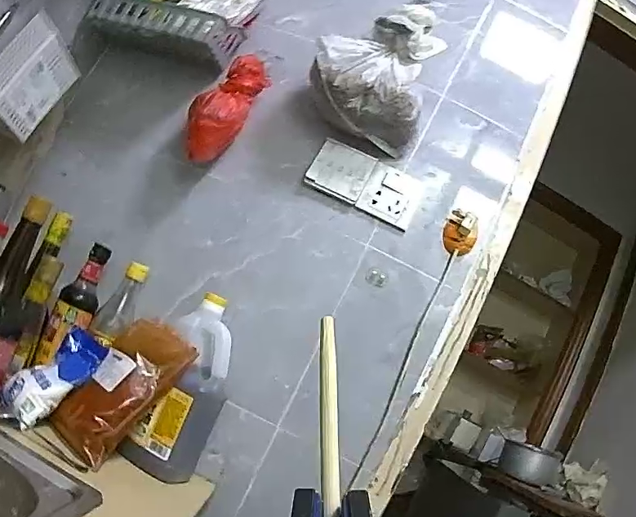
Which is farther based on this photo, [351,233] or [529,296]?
[529,296]

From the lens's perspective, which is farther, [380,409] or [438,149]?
[438,149]

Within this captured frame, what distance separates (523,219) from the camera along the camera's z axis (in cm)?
218.3

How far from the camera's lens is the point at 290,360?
716mm

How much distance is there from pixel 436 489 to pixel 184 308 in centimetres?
103.7

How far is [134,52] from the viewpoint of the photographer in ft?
2.677

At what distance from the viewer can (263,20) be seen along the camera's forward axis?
2.727 feet

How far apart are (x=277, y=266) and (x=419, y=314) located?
0.726ft

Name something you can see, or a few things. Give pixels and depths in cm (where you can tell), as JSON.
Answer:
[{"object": "clear bag", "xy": [370, 94]}, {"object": "red bag", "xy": [223, 110], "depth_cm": 70.7}, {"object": "pale wooden chopstick", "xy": [331, 429]}]

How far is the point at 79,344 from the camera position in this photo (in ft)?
2.113

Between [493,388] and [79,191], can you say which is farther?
[493,388]

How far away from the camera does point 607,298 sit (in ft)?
6.343

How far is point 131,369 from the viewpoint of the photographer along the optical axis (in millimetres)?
582

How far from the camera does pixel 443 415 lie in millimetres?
1939

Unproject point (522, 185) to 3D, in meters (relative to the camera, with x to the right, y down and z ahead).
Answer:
(0.334, -0.133, 0.784)

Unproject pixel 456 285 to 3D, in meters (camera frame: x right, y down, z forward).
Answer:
(0.210, 0.037, 0.745)

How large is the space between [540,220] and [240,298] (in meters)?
1.823

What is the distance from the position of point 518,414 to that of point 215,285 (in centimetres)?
173.3
